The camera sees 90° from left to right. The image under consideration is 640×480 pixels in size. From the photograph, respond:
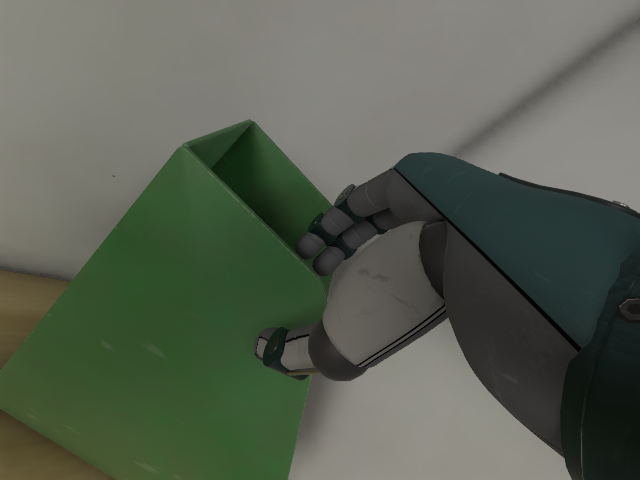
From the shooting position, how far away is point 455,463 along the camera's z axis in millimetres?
303

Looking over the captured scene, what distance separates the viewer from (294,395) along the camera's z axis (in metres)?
0.209

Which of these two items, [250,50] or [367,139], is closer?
[250,50]

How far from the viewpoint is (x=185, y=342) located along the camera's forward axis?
0.201 m

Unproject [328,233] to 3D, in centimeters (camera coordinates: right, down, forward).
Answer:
(0.5, -0.4, 18.5)

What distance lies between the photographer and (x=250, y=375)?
207 mm

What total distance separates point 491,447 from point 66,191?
445 millimetres

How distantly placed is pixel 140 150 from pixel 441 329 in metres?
0.341

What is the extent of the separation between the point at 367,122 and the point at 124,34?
0.682 feet

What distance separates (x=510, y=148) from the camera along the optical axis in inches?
14.08

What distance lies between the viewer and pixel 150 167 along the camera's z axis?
292mm

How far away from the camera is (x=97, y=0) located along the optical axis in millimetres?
194

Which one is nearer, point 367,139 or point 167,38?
point 167,38

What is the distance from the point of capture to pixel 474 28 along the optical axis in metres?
0.276

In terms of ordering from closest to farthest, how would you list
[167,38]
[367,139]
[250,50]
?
[167,38] → [250,50] → [367,139]

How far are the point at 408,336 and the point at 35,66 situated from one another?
281mm

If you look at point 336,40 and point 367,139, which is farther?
point 367,139

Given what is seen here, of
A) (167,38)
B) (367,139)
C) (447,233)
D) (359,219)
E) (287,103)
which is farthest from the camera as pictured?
(367,139)

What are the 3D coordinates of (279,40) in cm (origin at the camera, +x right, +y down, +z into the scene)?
(-3.0, -14.9, 24.0)

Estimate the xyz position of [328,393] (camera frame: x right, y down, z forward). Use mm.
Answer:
(11, 197, 413)

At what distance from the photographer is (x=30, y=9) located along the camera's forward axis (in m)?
0.189

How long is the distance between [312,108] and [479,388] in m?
0.307

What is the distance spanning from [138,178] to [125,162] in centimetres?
2.0
